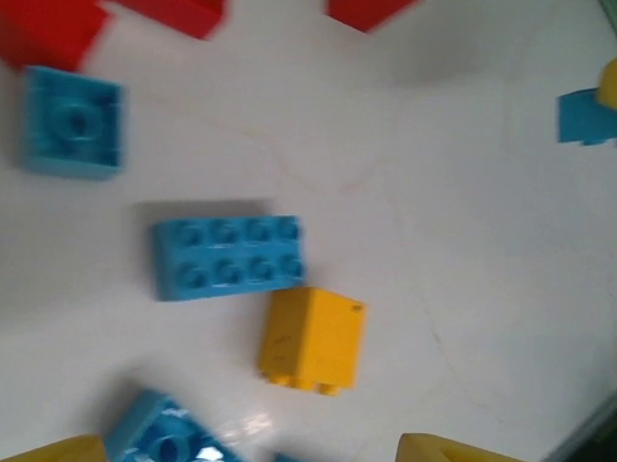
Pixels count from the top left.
Input: From the camera's view, which way should the gripper move to reach the red lego at pixel 363,0: right or left?
Output: Right.
Input: Which side of the photo, bottom or top, should a crop start from so that the yellow lego at pixel 315,326 disappears before the red lego at pixel 363,0?
Output: Bottom.
